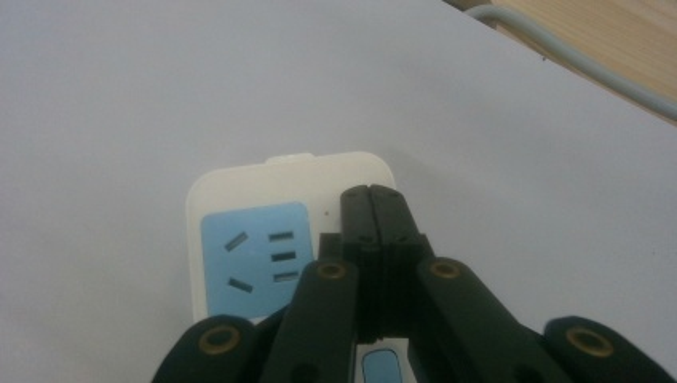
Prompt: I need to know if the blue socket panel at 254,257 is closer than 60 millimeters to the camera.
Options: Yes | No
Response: No

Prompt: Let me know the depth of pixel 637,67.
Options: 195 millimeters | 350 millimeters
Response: 195 millimeters

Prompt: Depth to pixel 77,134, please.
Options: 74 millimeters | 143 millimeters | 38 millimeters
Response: 143 millimeters

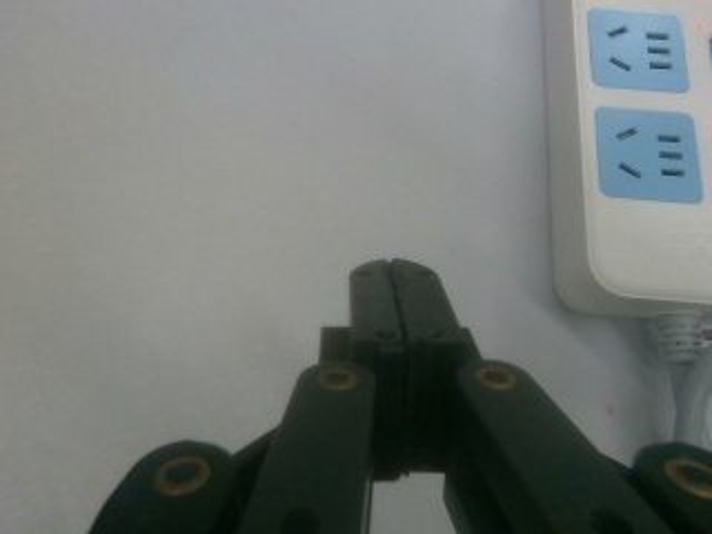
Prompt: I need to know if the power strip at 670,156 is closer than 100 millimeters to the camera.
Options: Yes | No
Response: No

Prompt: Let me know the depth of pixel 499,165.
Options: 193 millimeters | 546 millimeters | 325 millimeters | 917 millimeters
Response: 193 millimeters

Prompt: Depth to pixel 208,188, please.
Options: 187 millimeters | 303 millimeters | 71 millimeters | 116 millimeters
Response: 187 millimeters

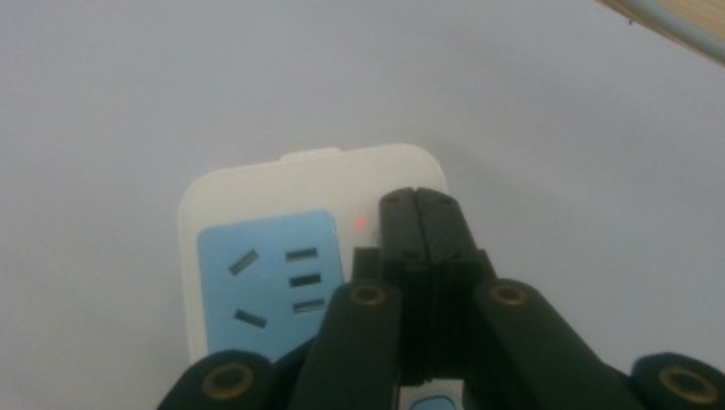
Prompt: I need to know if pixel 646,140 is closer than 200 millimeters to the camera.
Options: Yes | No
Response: Yes

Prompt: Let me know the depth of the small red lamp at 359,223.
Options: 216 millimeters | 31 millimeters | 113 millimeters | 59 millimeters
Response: 113 millimeters

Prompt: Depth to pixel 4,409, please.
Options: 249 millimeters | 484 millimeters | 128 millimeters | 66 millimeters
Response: 128 millimeters

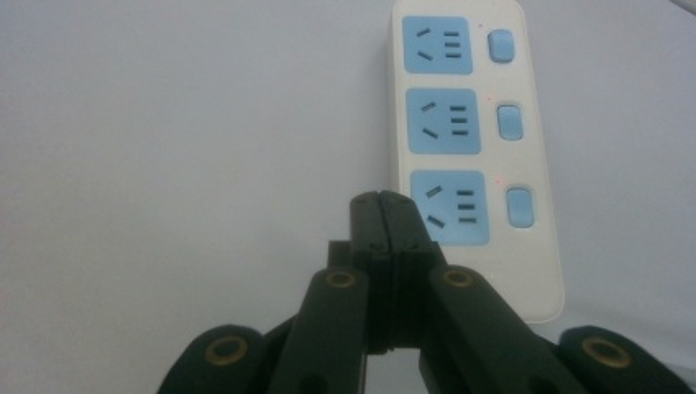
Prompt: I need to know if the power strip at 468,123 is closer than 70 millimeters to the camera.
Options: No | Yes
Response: No

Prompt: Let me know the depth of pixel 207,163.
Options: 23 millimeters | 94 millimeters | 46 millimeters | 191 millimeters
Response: 191 millimeters

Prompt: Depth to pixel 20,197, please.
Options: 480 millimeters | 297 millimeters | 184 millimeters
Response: 184 millimeters

